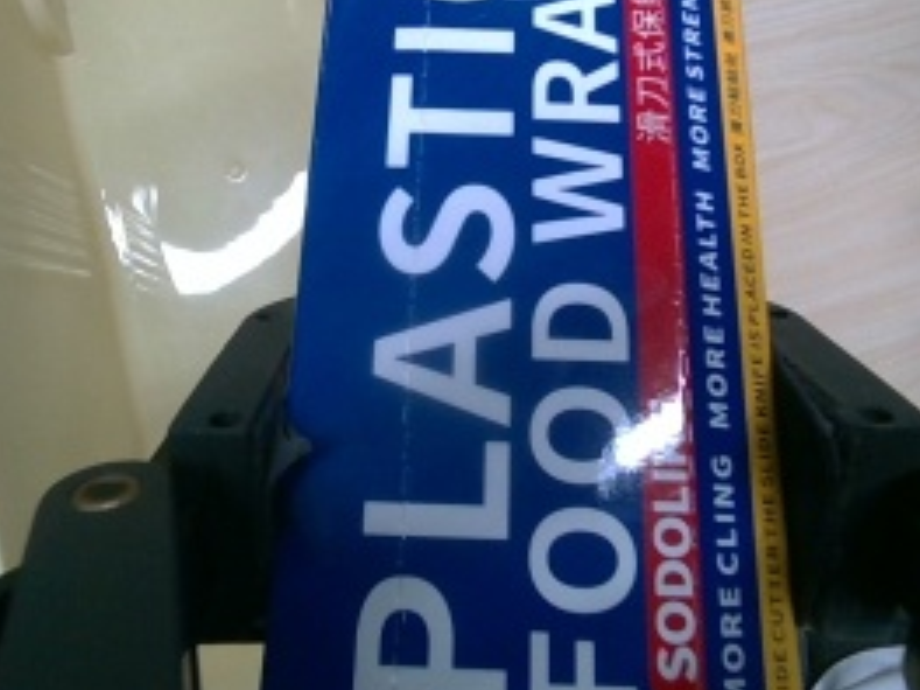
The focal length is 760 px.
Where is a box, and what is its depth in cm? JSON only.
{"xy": [529, 565], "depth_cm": 7.9}
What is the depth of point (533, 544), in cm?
7.9
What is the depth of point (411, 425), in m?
0.08
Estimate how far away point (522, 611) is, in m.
0.08
